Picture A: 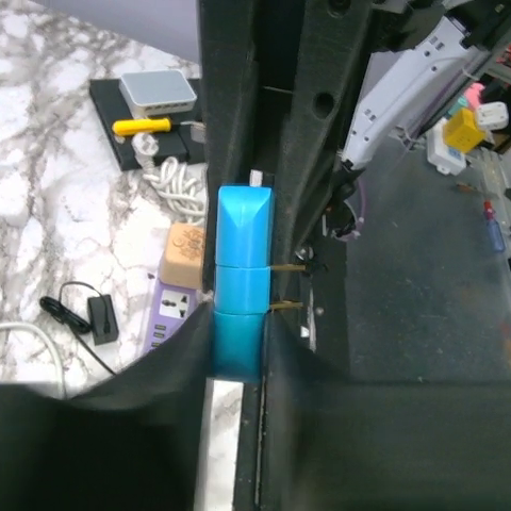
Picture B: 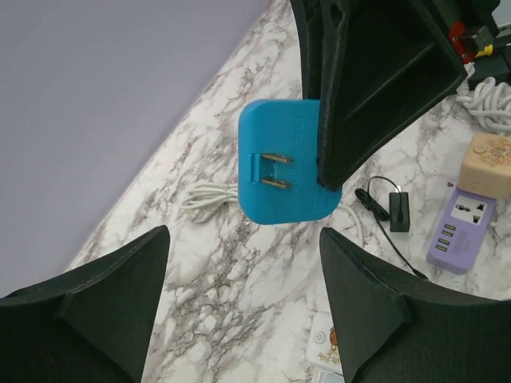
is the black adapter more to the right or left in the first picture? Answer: left
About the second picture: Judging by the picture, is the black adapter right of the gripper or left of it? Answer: right
